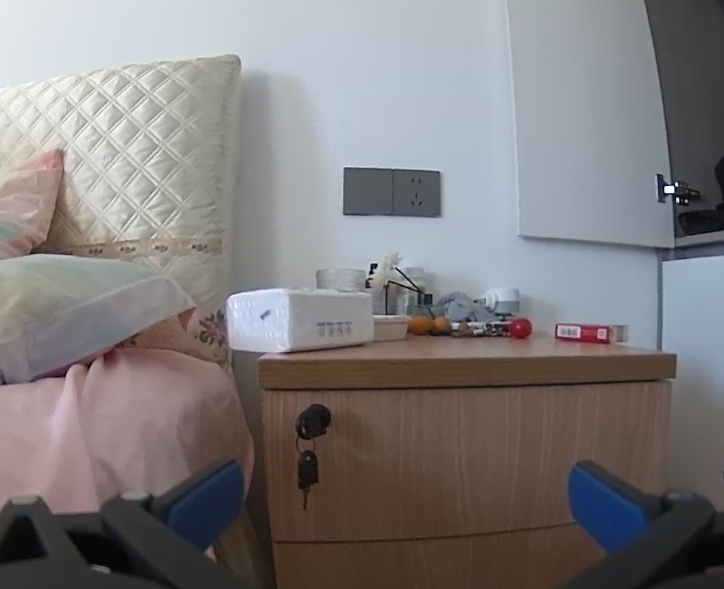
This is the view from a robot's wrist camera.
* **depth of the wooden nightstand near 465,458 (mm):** 435
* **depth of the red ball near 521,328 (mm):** 677
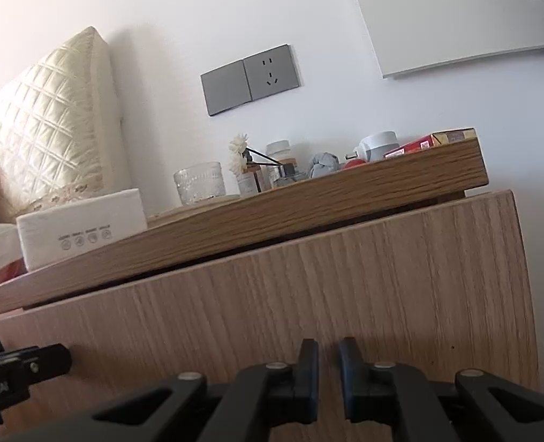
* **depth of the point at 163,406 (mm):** 75
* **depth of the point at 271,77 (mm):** 689
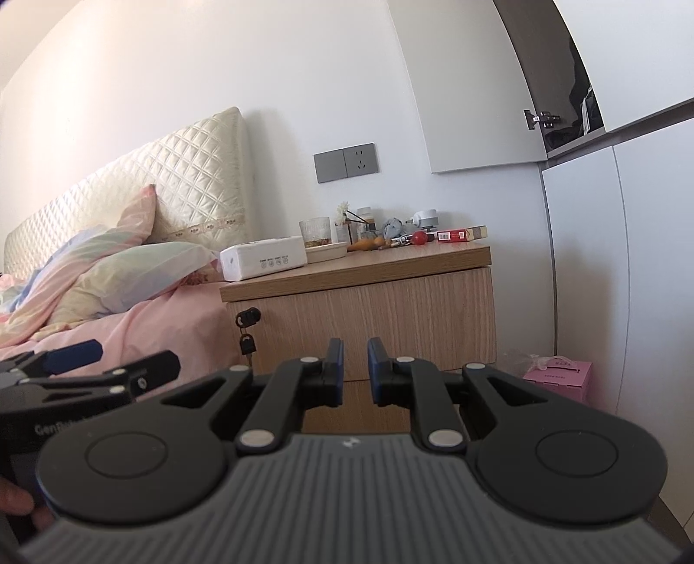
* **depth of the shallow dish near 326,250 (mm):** 660
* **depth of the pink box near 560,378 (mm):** 597
